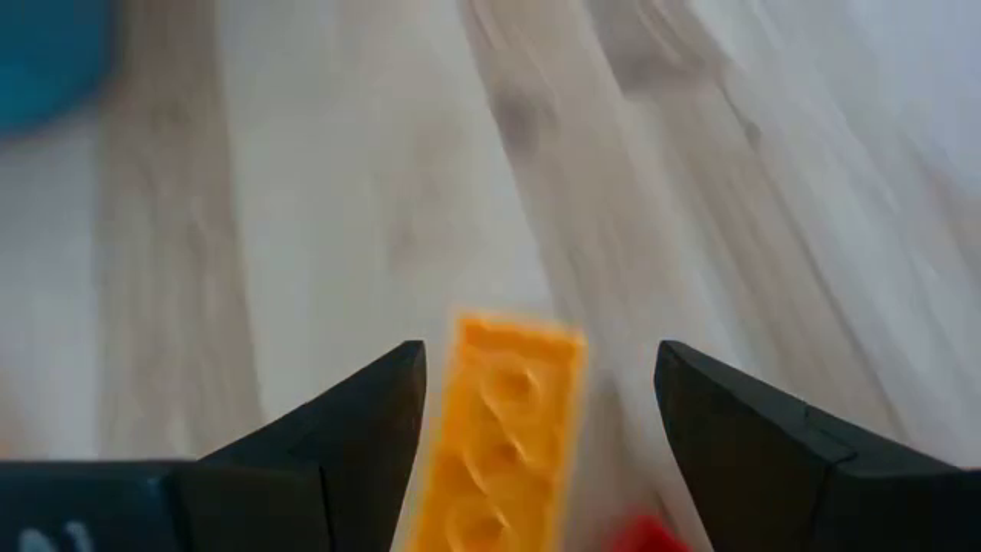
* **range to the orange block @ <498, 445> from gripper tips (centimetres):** 2
